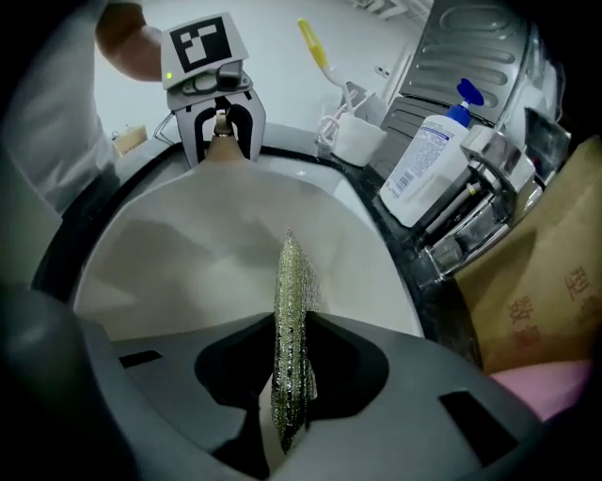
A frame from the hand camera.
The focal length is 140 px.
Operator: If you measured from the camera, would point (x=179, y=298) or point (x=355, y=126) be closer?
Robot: point (x=179, y=298)
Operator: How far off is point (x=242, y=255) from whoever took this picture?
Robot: around 0.195 m
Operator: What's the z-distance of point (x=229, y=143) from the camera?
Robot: around 0.167 m
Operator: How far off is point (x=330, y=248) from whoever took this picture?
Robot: around 0.194 m
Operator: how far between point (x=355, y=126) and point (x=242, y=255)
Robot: around 0.297 m
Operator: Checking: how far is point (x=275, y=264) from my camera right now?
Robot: around 0.202 m
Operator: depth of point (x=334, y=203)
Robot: around 0.179 m
